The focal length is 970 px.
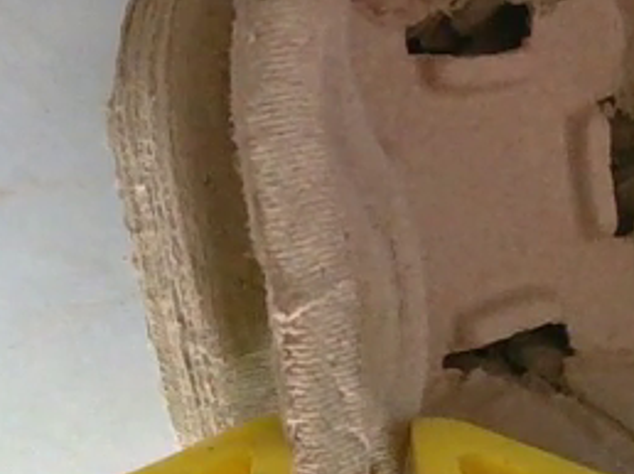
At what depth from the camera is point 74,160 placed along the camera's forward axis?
0.160 metres

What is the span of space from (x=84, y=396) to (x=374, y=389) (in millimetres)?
87

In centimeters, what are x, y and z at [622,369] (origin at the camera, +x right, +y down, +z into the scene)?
(4.2, 1.8, 13.3)

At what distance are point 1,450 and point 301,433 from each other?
3.49 inches

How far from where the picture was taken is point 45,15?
0.157 m

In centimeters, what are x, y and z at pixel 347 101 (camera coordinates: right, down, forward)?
(0.3, -1.3, 9.1)

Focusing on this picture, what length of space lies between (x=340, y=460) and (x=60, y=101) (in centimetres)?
9.5

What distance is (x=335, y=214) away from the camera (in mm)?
87

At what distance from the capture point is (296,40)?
3.41 inches

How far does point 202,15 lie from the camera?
10.0cm

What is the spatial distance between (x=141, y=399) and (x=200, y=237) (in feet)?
0.231

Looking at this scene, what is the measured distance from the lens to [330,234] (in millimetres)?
86

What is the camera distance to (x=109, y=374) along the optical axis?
0.538 feet

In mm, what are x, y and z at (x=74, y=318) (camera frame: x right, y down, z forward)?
(-39, 13, 161)

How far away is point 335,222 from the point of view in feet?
0.285

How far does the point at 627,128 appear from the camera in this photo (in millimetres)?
142
